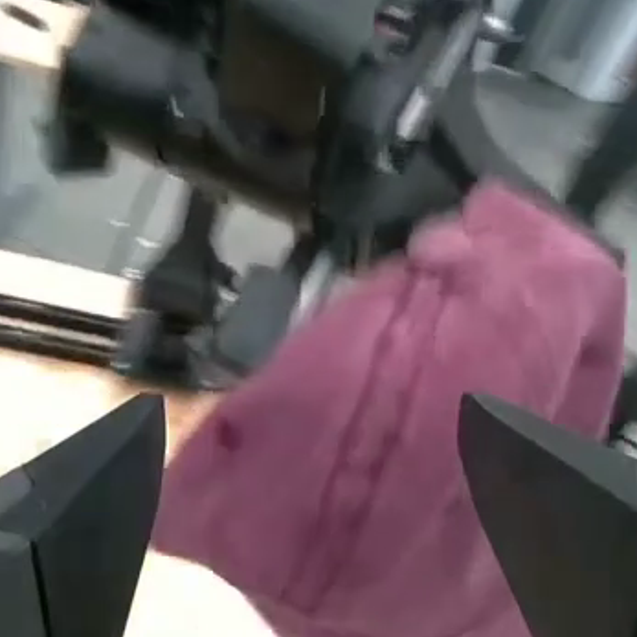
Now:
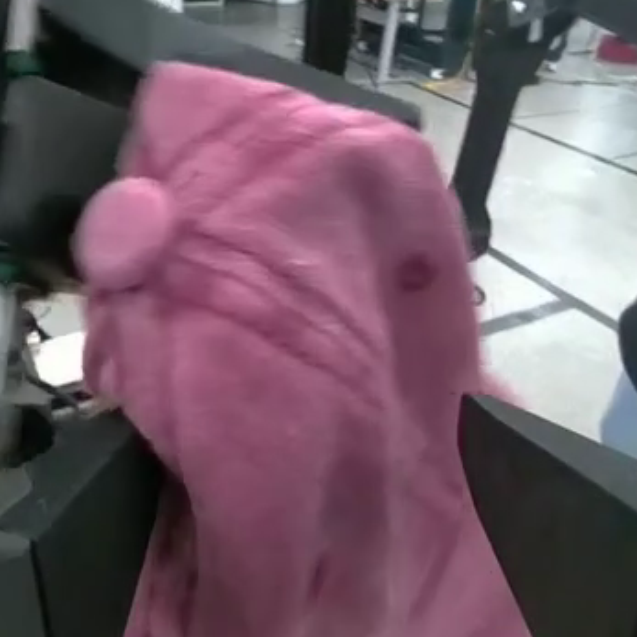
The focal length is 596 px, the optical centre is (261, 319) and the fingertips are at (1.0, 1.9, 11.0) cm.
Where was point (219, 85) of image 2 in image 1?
[512, 205]
